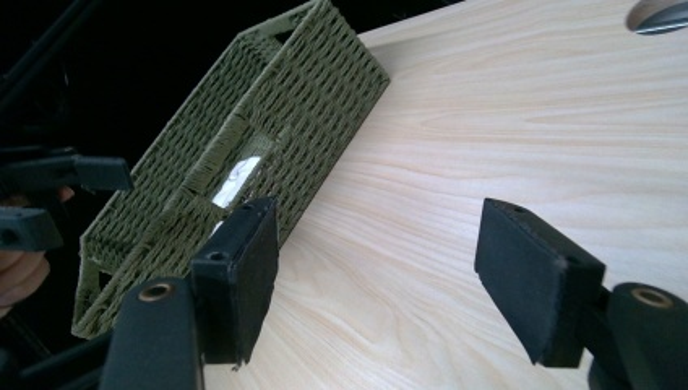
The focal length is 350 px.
**Question:** Figure out the depth difference between the spot at x=440, y=205 and the closer spot at x=430, y=301
Use mm.
**Answer:** Roughly 37 millimetres.

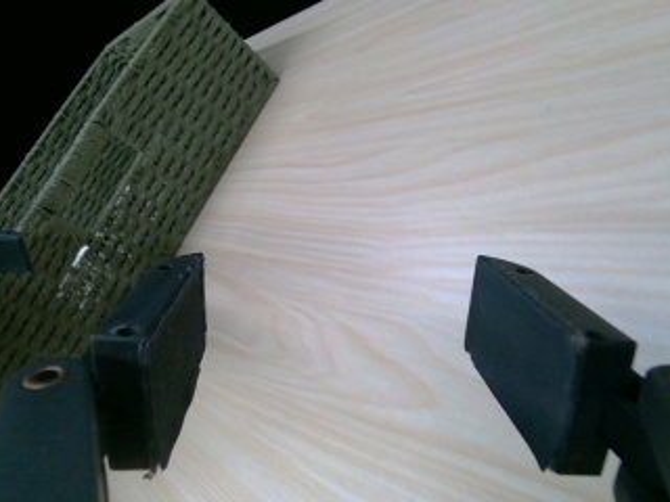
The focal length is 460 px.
**Question:** Figure out the depth difference between the spot at x=612, y=70 and the closer spot at x=557, y=327
Use mm.
**Answer:** Roughly 147 millimetres.

